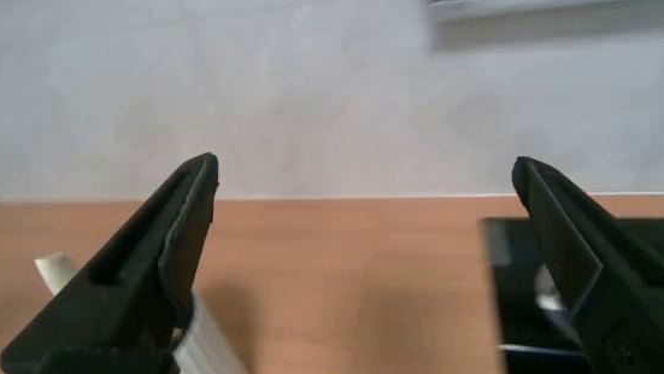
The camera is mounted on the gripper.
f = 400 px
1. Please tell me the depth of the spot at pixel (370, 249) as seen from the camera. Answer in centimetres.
72.9 cm.
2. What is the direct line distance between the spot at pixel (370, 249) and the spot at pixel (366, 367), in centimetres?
Estimated: 23.5 cm.
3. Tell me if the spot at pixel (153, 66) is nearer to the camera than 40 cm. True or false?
False
